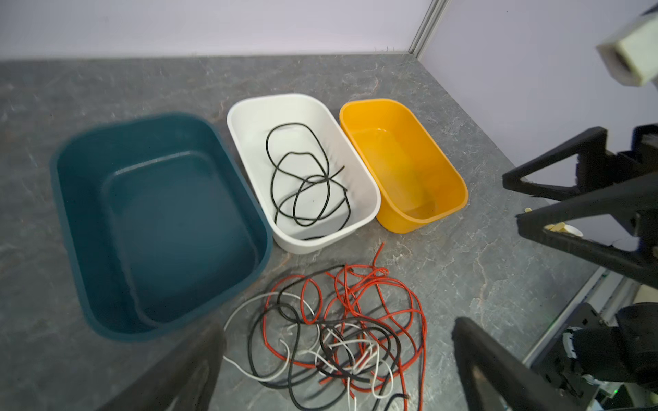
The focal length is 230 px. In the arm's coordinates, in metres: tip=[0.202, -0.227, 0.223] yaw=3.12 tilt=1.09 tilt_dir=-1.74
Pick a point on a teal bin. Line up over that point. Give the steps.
Teal bin: pixel (165, 228)
Where the gripper would land: (280, 360)
Error right in the picture: about -0.161 m
Error up in the picture: about 0.132 m
Picture right, in the arm's axes = (cos(yaw), sin(yaw)) = (cos(3.12), sin(3.12)) = (-1.000, 0.022)
Picture up, in the arm's axes = (-sin(yaw), cos(yaw)) = (-0.022, -1.000)
Move = error right * picture right + error up * picture up = -0.161 * (-1.000, 0.022) + 0.132 * (-0.022, -1.000) = (0.158, -0.136) m
Goal = tip + move = (0.202, -0.227) + (0.158, -0.136) = (0.360, -0.363) m
Distance to move = sqrt(0.158^2 + (-0.136)^2) = 0.208 m
Already lined up (within 0.02 m)? 0.208 >= 0.02, so no
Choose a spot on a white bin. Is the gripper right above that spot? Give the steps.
White bin: pixel (257, 114)
Where the gripper would land: (280, 360)
Error right in the picture: about -0.080 m
Error up in the picture: about 0.313 m
Picture right, in the arm's axes = (cos(yaw), sin(yaw)) = (cos(3.12), sin(3.12)) = (-1.000, 0.022)
Picture up, in the arm's axes = (-sin(yaw), cos(yaw)) = (-0.022, -1.000)
Move = error right * picture right + error up * picture up = -0.080 * (-1.000, 0.022) + 0.313 * (-0.022, -1.000) = (0.073, -0.315) m
Goal = tip + move = (0.202, -0.227) + (0.073, -0.315) = (0.275, -0.542) m
Distance to move = sqrt(0.073^2 + (-0.315)^2) = 0.323 m
Lined up (within 0.02 m)? 0.323 >= 0.02, so no
